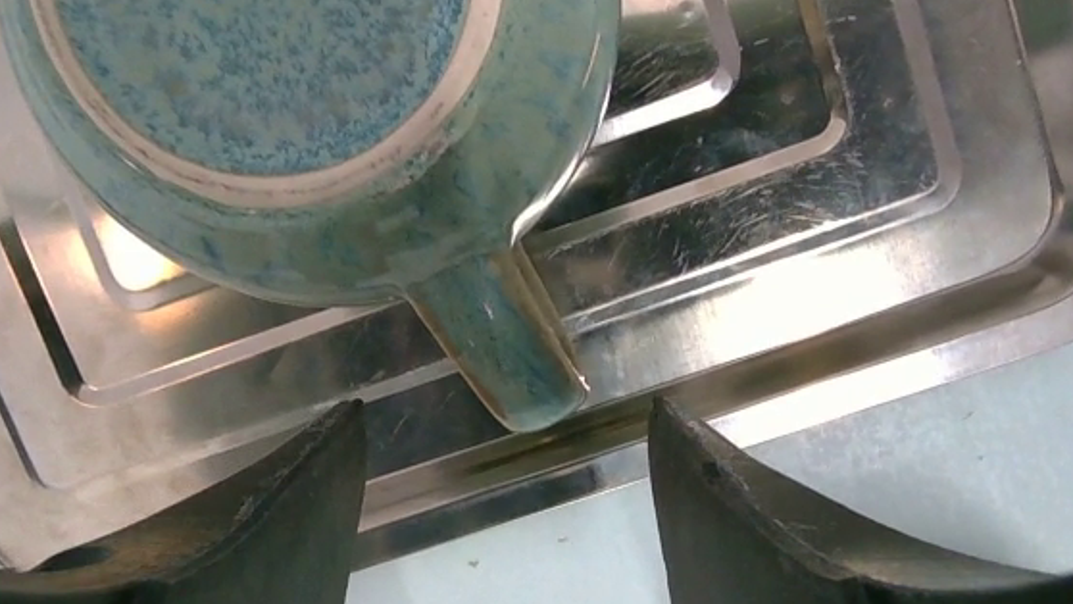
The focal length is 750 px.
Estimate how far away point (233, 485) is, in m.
0.101
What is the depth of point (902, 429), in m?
0.199
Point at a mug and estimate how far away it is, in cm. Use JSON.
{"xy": [327, 77], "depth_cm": 11.2}
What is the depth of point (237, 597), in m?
0.082
